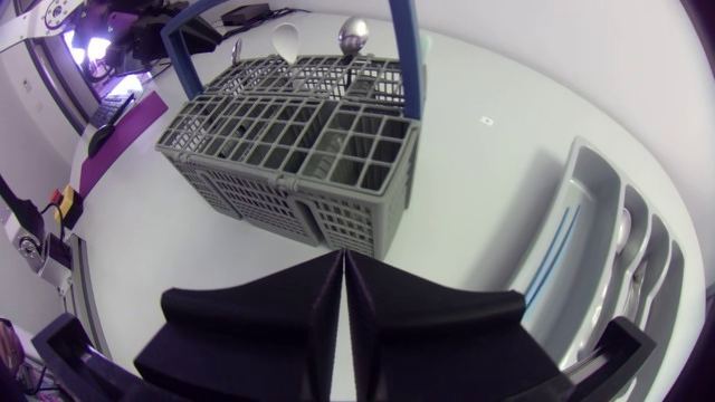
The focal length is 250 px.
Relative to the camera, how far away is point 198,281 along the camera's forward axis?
231mm

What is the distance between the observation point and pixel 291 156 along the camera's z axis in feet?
0.483

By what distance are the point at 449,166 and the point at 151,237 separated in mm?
402

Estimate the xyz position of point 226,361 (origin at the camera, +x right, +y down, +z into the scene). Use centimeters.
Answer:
(-2.1, 3.0, 3.2)

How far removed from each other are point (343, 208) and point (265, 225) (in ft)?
0.419

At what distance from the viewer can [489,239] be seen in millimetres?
219

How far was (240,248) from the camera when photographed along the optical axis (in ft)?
0.819

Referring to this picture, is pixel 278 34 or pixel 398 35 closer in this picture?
pixel 398 35

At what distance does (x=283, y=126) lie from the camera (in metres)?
0.167

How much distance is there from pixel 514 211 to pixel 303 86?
244 millimetres

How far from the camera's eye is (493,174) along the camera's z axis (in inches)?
10.27

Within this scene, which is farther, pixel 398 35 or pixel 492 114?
pixel 492 114

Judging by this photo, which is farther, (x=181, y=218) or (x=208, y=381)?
(x=181, y=218)

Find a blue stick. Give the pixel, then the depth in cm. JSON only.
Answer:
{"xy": [555, 256], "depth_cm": 19.1}

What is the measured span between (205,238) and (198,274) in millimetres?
45

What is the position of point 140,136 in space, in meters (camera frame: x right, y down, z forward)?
(-0.482, -0.120, 0.438)

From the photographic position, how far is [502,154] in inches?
10.85

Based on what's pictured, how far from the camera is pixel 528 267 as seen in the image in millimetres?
152
